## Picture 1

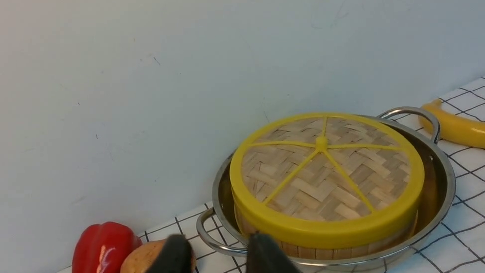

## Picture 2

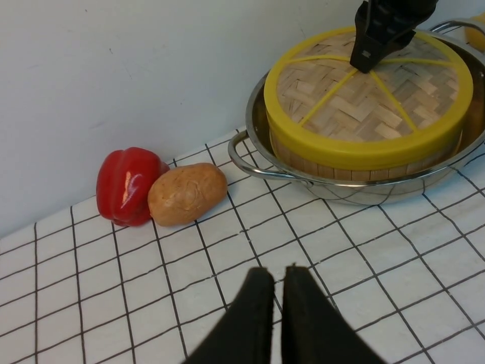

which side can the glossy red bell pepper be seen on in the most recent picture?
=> left
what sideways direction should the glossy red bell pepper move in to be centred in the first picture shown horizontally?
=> right
